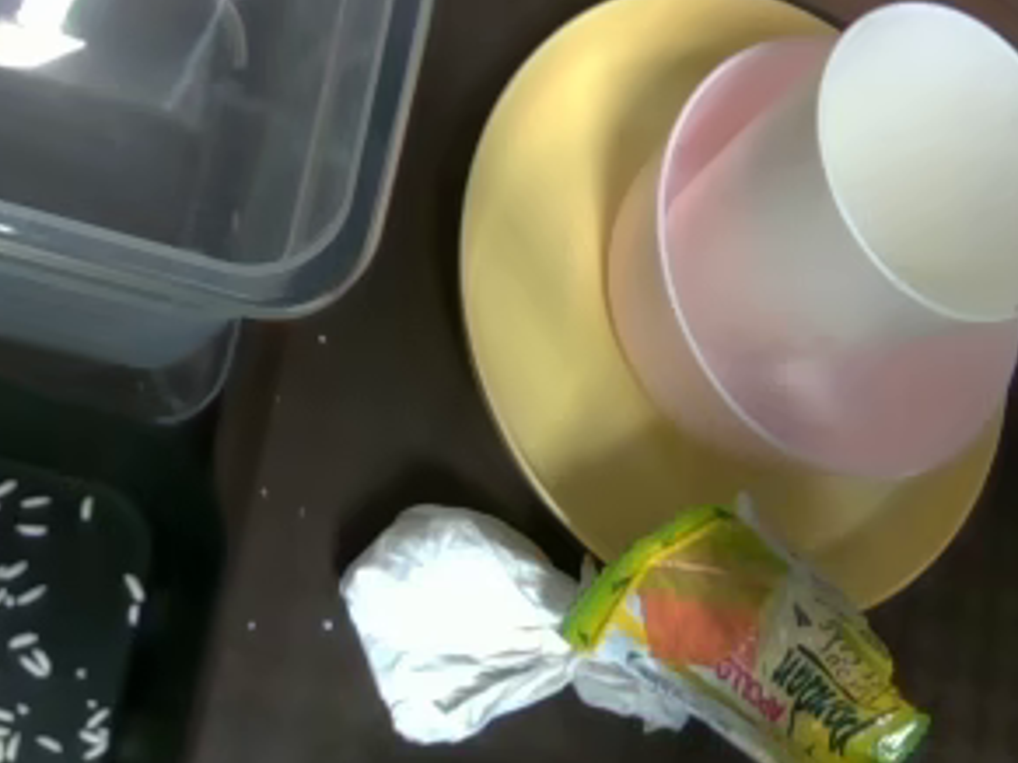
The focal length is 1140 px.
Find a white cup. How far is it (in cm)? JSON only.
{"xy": [872, 225], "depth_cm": 25.0}
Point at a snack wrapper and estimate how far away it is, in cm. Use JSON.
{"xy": [711, 635], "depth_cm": 28.2}
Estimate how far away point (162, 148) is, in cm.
28.2
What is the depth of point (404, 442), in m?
0.297
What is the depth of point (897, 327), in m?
0.260
